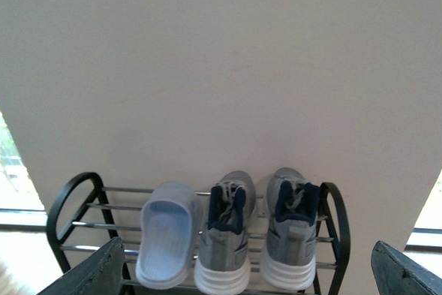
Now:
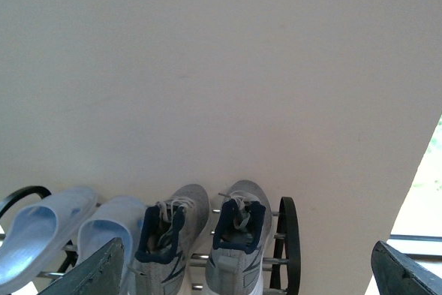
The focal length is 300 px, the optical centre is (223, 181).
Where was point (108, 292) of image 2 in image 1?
on the gripper
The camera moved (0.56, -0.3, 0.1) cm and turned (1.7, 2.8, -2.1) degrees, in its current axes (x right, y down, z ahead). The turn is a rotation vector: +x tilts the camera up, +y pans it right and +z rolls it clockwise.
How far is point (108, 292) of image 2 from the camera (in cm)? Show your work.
Same point in image 1: it moves with the camera, so can't triangulate
Depth ≈ 8.7 cm
